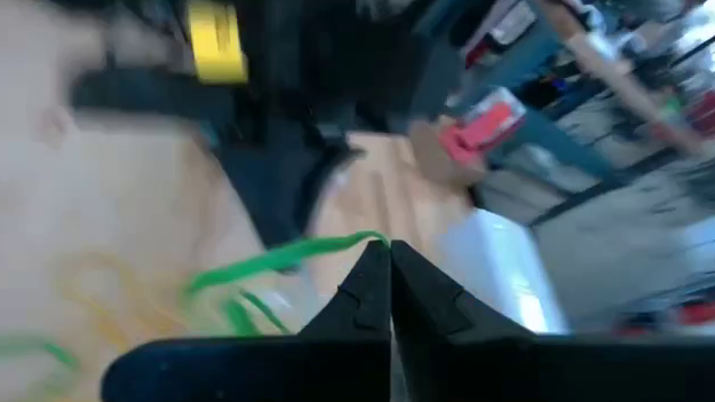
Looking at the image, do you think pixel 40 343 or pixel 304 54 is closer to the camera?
pixel 304 54

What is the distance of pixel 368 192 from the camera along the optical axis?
0.482m

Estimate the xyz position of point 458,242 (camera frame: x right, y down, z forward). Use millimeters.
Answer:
(128, 52, 474)

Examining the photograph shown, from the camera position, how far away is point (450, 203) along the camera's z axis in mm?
586

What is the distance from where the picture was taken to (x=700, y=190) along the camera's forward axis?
3.980 meters

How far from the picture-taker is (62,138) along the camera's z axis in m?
0.291

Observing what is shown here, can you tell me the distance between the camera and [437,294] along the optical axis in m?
0.073

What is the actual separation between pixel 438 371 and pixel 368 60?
12.1cm

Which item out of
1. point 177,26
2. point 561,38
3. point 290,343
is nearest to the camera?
point 290,343

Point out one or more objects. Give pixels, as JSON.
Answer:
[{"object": "single green band", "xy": [280, 261]}]

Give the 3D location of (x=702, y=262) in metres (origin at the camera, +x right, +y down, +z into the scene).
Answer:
(3.739, 0.671, 4.023)

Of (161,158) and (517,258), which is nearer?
(161,158)

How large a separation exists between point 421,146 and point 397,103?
1.477ft

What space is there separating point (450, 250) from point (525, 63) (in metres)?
0.959

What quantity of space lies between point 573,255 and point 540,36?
2.216 metres

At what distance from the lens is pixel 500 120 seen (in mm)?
531

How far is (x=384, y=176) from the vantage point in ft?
1.706

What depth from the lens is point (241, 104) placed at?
0.152 m
